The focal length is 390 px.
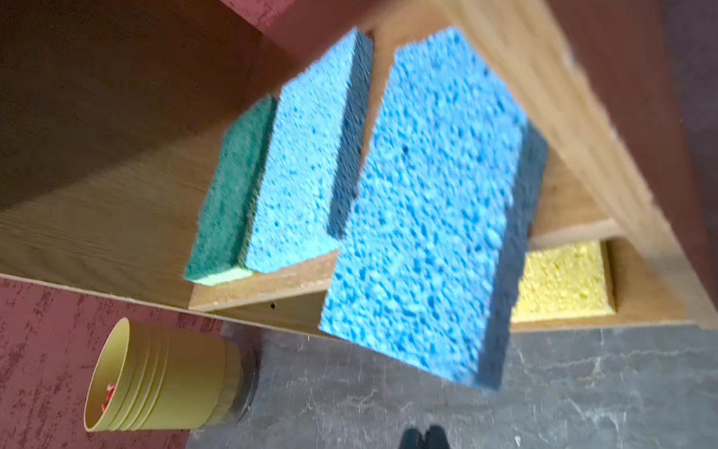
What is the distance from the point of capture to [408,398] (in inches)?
13.36

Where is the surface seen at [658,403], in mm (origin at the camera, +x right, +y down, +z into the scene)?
(175, 98, 200)

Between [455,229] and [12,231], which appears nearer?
[455,229]

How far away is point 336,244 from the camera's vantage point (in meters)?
0.187

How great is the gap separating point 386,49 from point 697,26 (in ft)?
0.765

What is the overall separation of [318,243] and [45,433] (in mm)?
629

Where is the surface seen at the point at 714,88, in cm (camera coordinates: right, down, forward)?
(23.7, -8.6, 22.5)

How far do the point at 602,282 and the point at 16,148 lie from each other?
367 mm

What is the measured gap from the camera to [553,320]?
23.9cm

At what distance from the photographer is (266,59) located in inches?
14.20

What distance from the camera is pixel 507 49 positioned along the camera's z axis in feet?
0.179

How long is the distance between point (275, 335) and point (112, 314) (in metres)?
0.283

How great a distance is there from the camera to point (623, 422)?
210 mm

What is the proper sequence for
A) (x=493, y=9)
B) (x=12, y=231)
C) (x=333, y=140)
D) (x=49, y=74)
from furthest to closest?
(x=49, y=74), (x=12, y=231), (x=333, y=140), (x=493, y=9)

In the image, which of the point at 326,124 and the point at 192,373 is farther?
the point at 192,373

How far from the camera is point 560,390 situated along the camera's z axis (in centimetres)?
24.4

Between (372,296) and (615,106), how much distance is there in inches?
3.67

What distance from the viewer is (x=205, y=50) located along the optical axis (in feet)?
1.163

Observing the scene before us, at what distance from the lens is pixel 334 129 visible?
20.2 centimetres

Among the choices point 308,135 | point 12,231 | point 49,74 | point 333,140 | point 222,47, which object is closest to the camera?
point 333,140

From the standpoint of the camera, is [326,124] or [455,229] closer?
[455,229]

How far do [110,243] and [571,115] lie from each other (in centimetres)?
31.0

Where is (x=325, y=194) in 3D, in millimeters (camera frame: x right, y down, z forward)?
(-14, -13, 188)
